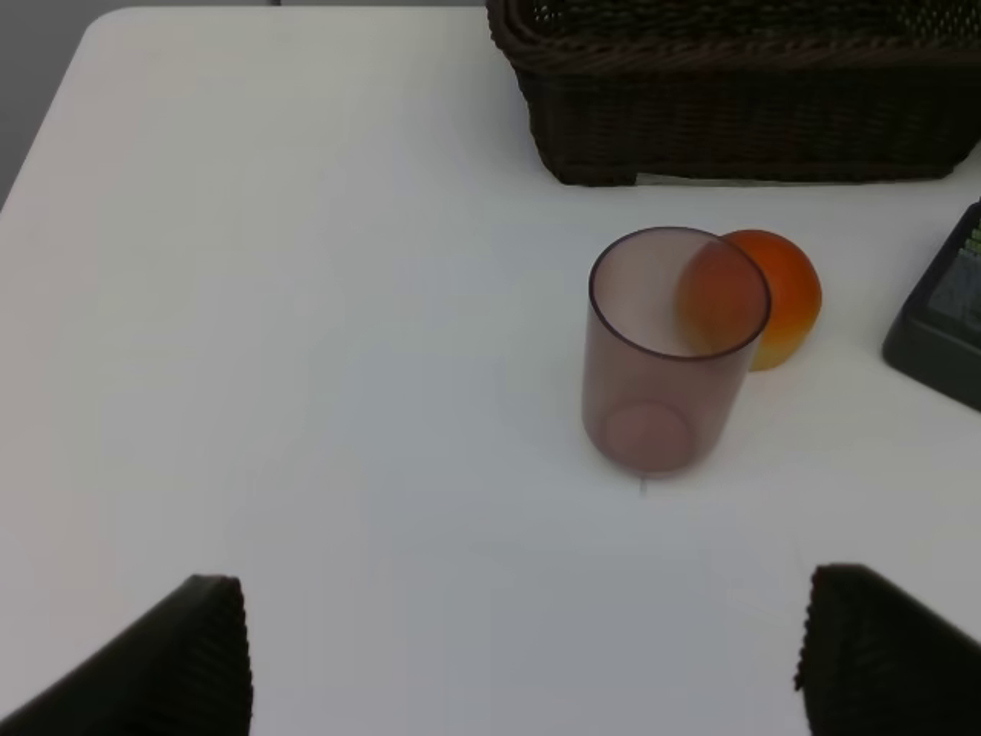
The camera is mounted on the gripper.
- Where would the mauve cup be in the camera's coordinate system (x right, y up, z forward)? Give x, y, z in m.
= [0.083, 0.027, 0.406]
